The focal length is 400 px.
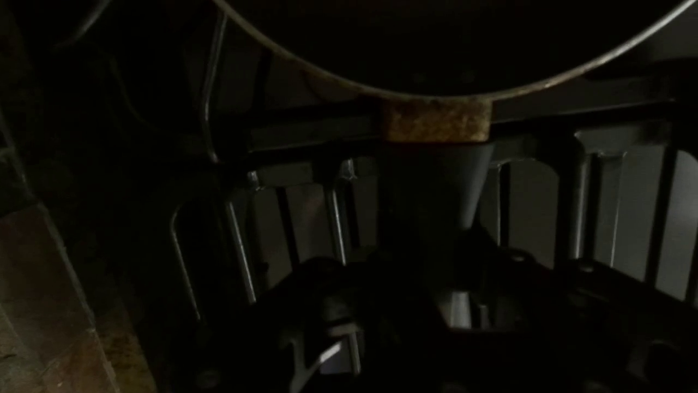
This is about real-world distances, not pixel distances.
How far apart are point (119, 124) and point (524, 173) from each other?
0.714 feet

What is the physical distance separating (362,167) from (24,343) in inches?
9.06

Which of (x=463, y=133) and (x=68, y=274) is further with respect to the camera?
(x=68, y=274)

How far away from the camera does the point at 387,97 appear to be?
131mm

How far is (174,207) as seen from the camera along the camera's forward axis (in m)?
0.22

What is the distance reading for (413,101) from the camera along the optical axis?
0.431ft

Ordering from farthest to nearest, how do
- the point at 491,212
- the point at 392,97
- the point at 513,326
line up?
the point at 491,212
the point at 392,97
the point at 513,326

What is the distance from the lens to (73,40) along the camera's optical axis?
0.17 meters

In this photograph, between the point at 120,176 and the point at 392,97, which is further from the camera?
the point at 120,176

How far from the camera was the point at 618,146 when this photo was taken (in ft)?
0.66

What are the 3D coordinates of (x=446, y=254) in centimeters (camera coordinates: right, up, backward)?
(3.5, -2.1, -14.8)

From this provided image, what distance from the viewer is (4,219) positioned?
0.24 m

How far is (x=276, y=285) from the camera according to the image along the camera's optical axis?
11.2cm

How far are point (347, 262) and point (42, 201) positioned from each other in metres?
0.21

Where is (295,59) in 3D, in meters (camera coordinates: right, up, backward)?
(-0.018, 0.044, -0.127)

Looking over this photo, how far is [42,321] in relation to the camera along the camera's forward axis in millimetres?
254

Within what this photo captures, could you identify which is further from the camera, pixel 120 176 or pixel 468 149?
pixel 120 176

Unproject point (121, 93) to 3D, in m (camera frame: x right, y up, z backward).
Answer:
(-0.117, 0.053, -0.203)

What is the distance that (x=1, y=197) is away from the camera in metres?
0.24

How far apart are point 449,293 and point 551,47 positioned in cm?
9.2

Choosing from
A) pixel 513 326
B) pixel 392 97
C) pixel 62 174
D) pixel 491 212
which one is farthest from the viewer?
pixel 62 174

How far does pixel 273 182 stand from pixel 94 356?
0.670 ft

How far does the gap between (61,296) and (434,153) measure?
0.27 metres
